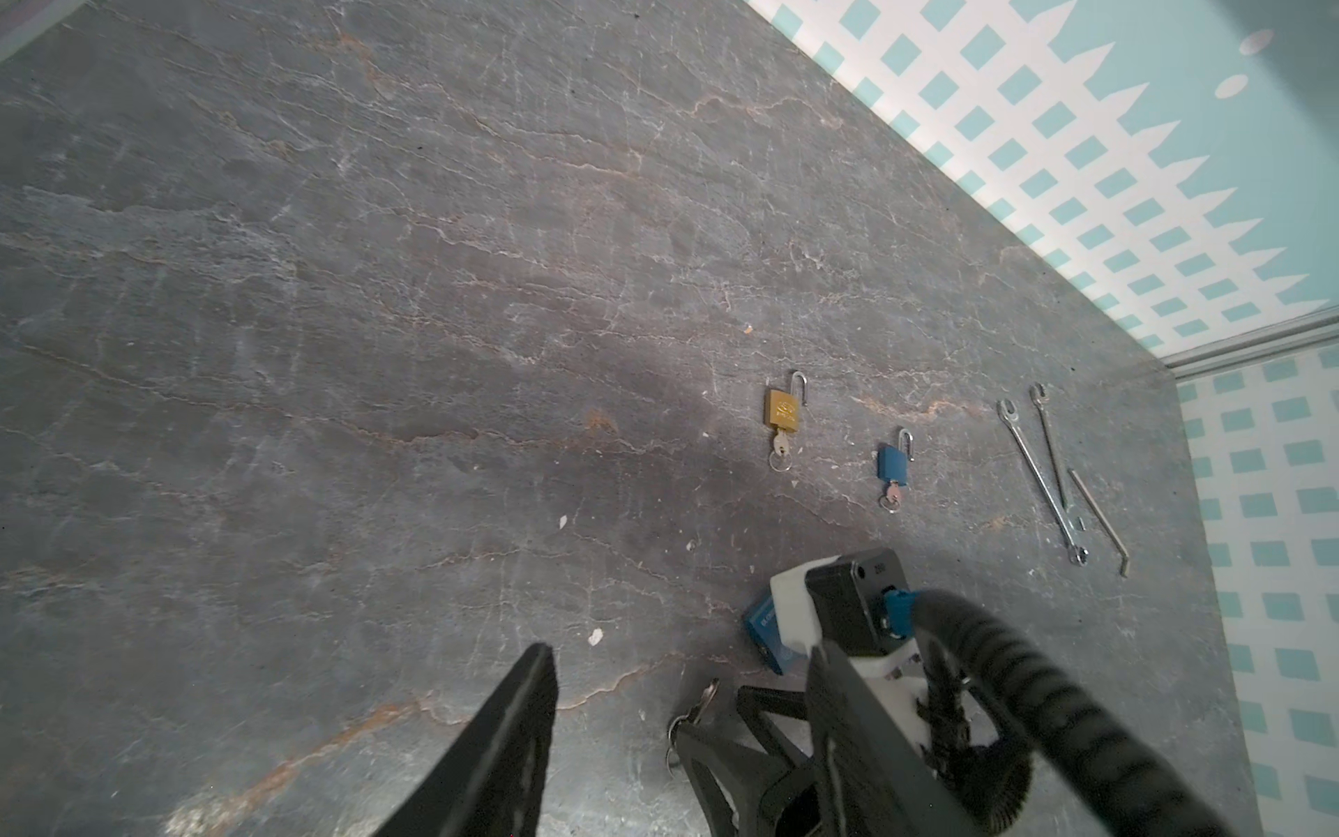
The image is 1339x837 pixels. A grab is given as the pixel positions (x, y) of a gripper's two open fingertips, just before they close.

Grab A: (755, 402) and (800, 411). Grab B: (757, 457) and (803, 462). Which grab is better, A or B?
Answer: A

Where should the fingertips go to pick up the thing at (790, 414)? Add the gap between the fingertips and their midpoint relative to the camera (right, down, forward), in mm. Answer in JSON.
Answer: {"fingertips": [[751, 408], [801, 428]], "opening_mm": 46, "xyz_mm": [73, 10, 343]}

